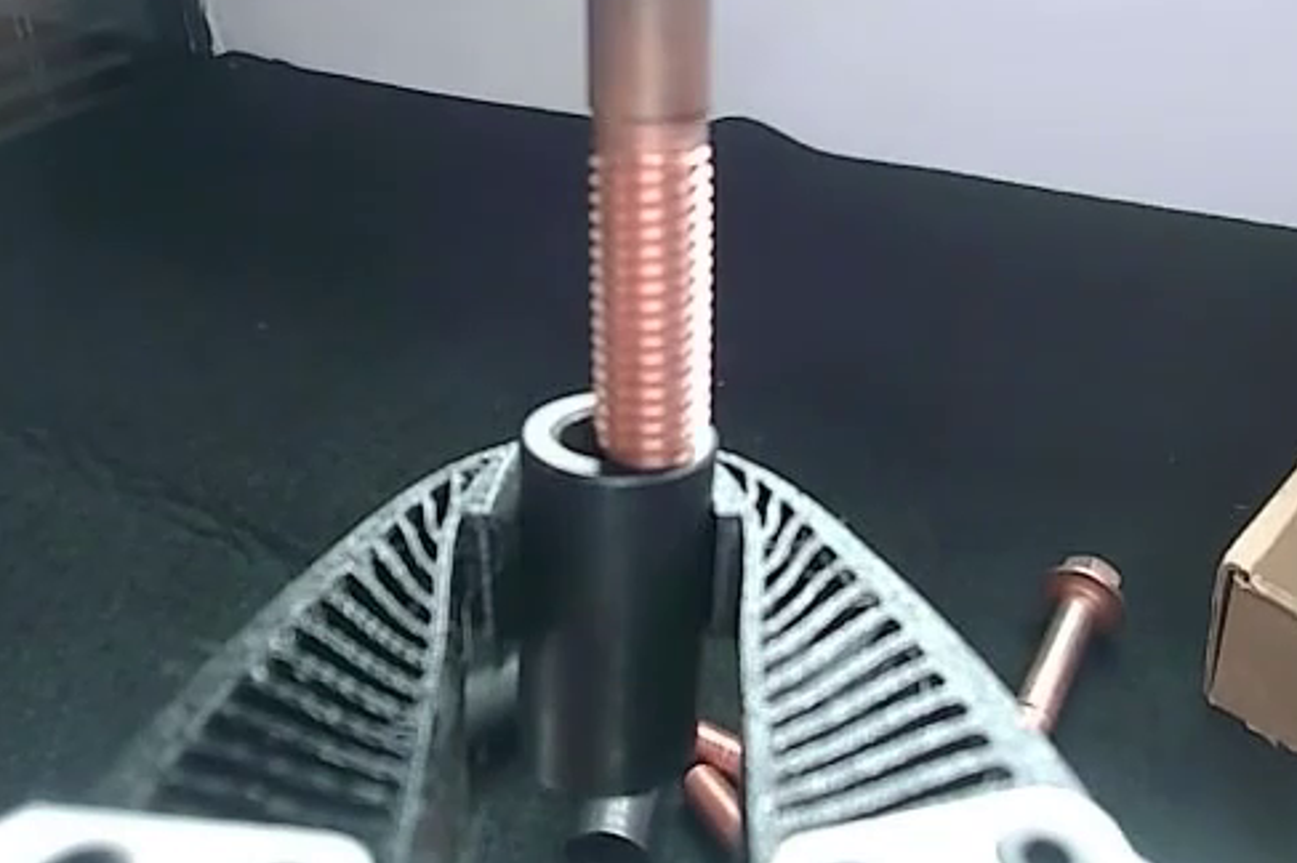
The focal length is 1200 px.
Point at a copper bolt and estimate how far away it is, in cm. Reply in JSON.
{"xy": [1087, 597], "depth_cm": 29.0}
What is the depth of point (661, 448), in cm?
11.5
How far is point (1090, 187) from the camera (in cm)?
49.7
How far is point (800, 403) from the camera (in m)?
0.389
